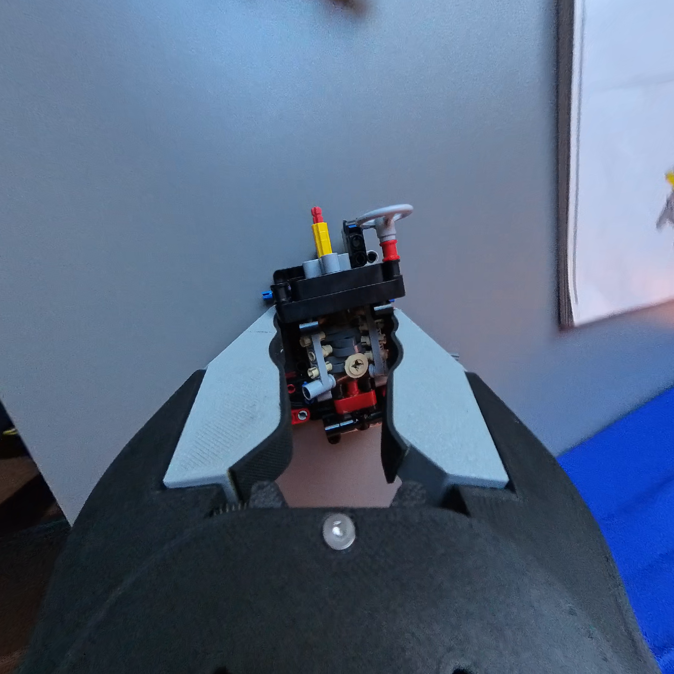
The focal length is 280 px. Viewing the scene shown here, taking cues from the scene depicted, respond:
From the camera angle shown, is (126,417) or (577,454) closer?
(126,417)

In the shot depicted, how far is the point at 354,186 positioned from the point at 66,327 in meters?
0.17

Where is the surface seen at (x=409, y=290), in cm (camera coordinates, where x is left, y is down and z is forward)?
(-4.3, -2.8, 17.0)

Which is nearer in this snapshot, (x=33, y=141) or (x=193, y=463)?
(x=193, y=463)

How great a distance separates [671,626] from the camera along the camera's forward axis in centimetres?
11.7

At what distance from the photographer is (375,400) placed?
0.14 meters

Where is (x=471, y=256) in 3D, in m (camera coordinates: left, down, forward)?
(-0.082, -0.049, 0.171)

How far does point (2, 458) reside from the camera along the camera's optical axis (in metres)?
0.29

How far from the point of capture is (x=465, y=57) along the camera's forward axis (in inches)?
5.79

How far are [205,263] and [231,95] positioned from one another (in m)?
0.08

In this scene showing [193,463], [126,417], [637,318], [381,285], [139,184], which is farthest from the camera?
[637,318]

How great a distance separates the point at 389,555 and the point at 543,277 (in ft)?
0.65

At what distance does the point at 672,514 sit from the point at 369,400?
0.17 meters

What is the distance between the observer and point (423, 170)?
0.512ft

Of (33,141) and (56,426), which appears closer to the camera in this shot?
(33,141)

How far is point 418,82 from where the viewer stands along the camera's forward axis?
0.481 ft

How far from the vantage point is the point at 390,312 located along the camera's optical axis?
0.404 feet

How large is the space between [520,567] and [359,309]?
102 mm

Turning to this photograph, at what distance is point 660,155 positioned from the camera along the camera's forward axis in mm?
170

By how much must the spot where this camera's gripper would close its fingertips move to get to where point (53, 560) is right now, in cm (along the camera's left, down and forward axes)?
(20.0, 17.1, 4.7)

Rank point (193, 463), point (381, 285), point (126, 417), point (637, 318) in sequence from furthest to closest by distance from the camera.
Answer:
point (637, 318) → point (126, 417) → point (381, 285) → point (193, 463)

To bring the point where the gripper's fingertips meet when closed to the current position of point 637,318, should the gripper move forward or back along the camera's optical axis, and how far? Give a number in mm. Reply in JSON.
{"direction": "forward", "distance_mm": 46}

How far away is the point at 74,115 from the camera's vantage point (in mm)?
128

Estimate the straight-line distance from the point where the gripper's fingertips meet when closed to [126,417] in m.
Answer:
0.13

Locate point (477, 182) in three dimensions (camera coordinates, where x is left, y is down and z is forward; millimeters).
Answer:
(-80, -89, 162)

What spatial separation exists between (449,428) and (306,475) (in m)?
0.14

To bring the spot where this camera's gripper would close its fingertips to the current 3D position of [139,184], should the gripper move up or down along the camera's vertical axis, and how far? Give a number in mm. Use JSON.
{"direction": "up", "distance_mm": 60}
